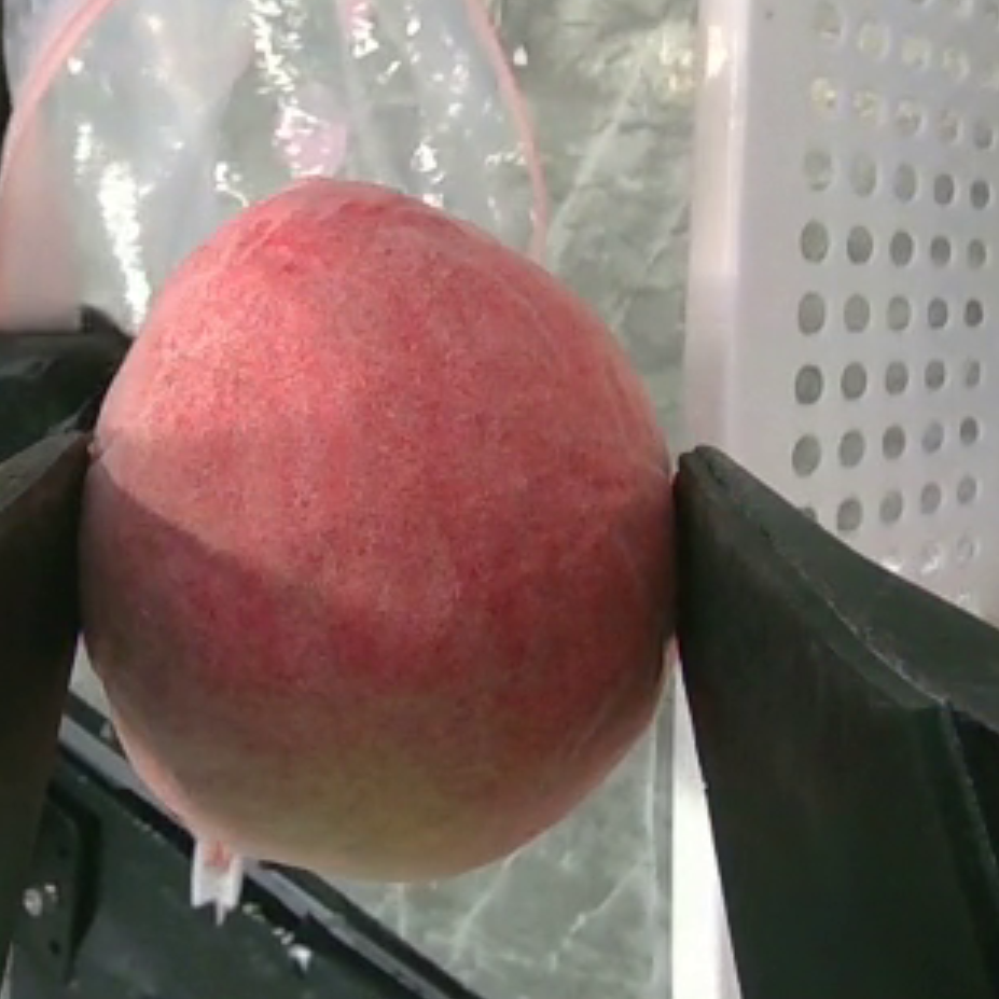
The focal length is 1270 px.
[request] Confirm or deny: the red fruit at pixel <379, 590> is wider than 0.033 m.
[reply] yes
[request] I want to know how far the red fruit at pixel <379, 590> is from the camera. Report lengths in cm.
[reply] 11.8 cm
